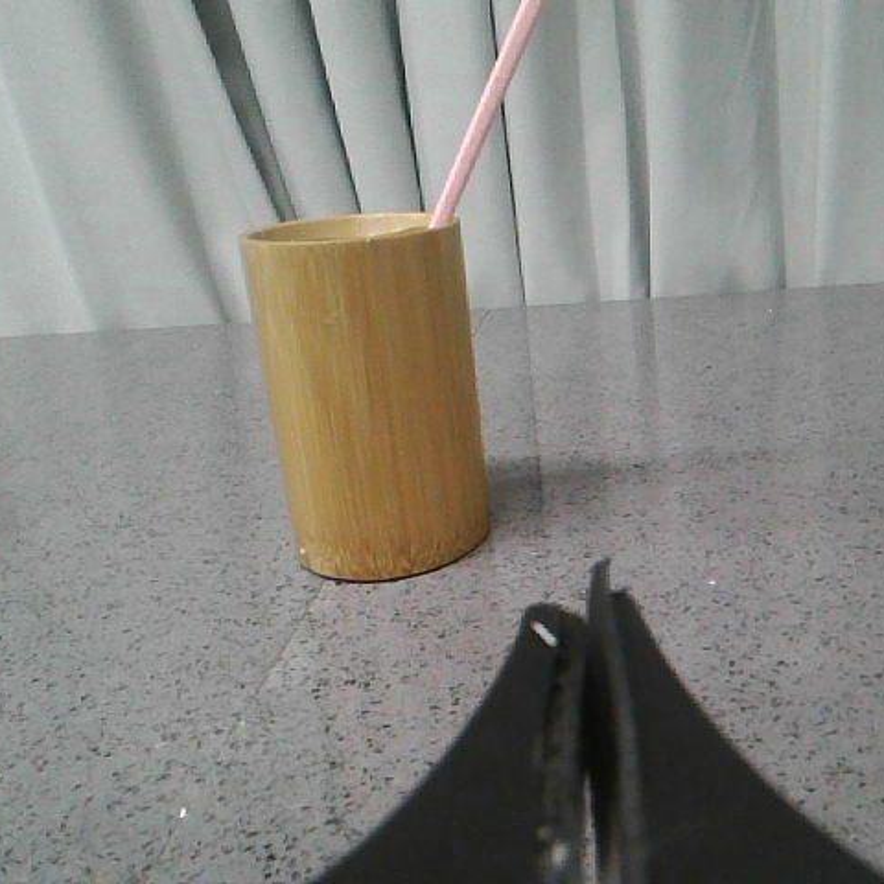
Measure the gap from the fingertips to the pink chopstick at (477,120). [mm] 262
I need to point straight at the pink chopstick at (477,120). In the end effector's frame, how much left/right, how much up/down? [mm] left by 37, up by 57
